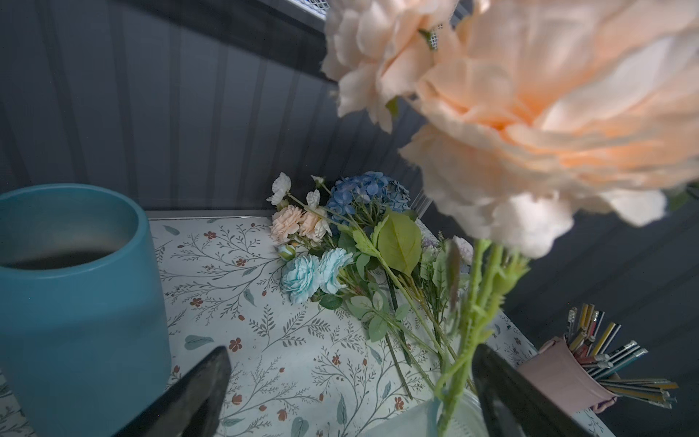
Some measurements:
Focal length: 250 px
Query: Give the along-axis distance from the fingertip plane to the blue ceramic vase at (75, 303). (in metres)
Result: Estimated 0.037 m.
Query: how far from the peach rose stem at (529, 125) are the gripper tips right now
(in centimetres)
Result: 9.1 cm from the fingertips.
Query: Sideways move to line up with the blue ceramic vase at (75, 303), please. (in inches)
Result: I'd say 5.7 in to the left.
